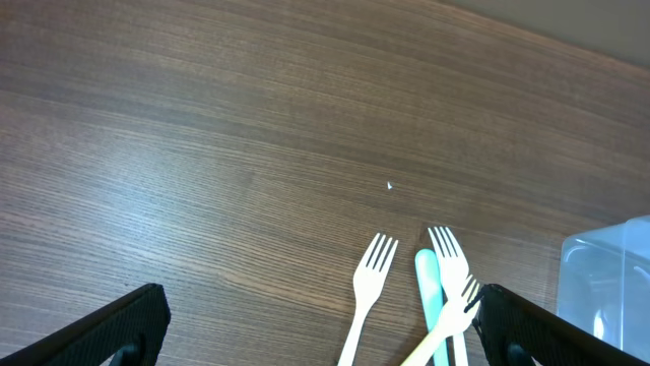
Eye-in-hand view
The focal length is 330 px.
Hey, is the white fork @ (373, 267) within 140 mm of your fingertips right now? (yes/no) No.
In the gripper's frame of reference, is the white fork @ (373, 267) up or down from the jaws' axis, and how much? 123 mm down.
